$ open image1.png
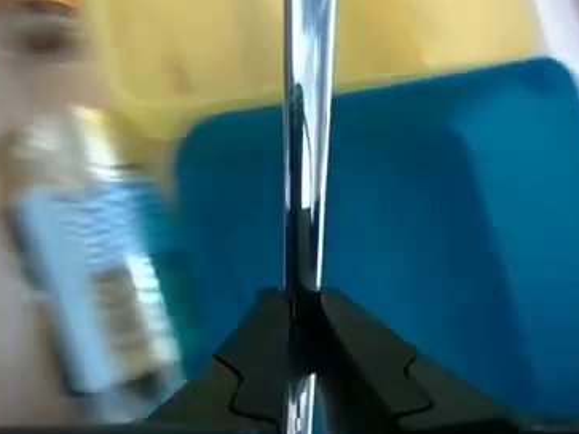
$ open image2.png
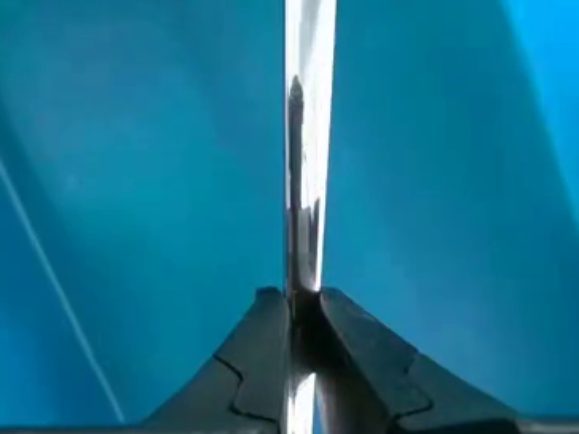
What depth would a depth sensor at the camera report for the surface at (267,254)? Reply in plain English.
The depth is 159 millimeters.

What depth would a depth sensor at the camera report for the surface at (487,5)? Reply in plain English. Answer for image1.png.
It's 313 millimeters away.

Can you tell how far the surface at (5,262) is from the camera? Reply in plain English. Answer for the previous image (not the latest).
215 millimeters.

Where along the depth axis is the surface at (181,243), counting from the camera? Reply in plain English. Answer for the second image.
It's 153 millimeters away.

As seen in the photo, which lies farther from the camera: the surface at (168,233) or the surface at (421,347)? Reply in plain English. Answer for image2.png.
The surface at (421,347), I'd say.

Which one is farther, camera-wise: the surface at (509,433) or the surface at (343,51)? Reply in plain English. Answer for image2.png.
That's the surface at (343,51).

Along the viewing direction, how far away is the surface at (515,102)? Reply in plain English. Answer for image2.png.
I'd say 172 millimeters.

